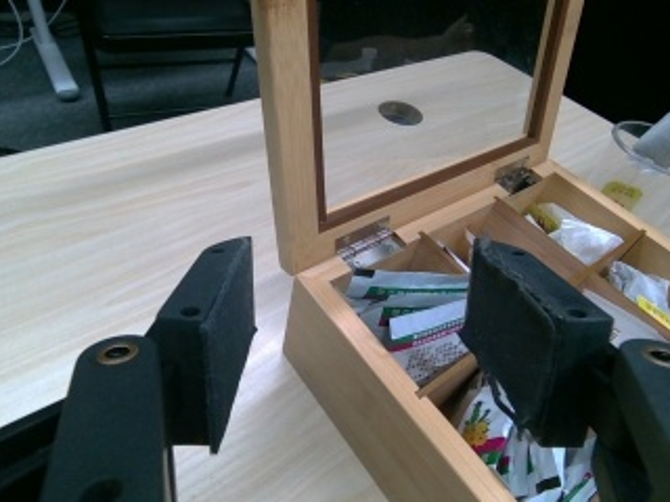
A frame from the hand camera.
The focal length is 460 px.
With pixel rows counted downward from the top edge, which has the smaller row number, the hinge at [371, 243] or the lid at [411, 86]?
the lid
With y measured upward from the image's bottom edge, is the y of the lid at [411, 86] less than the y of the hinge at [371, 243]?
no
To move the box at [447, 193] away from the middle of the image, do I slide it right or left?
right
